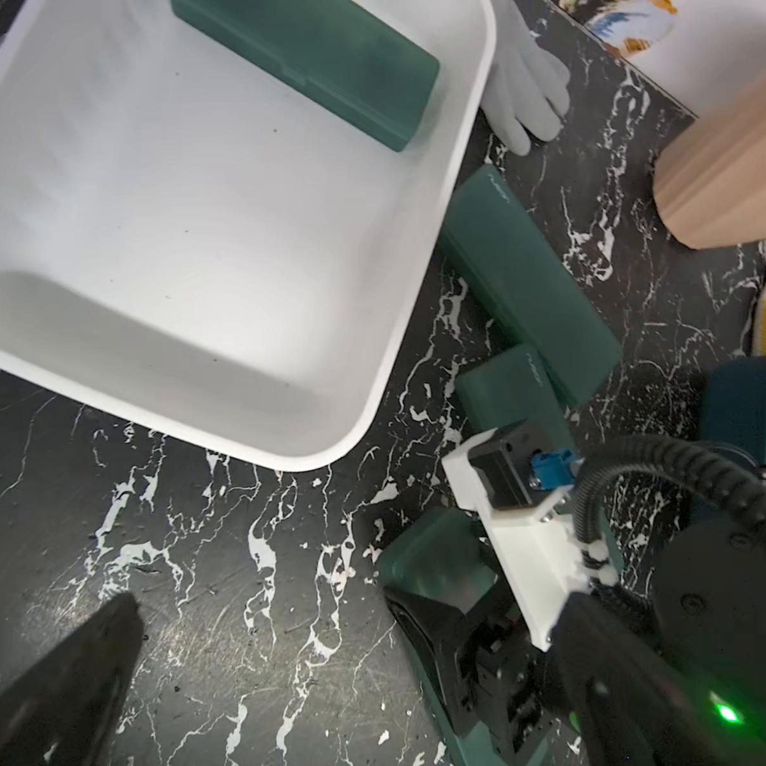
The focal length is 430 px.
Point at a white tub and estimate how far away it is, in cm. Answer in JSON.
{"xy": [168, 243], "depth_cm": 29.4}
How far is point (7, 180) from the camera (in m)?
0.238
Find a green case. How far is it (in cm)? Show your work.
Location: (491, 240)
Endpoints: (492, 314), (562, 264)
Apparent size = √((562 − 492)² + (314 − 264)²) = 86 px
Real size ≈ 7.4 cm
Depth = focal length × real size ÷ apparent size = 430 × 7.4 ÷ 86 = 37.0 cm
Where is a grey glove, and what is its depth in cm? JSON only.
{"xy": [525, 99], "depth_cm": 37.1}
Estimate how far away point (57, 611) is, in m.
0.264
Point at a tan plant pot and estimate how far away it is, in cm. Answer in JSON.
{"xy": [738, 184], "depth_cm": 34.5}
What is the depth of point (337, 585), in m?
0.313
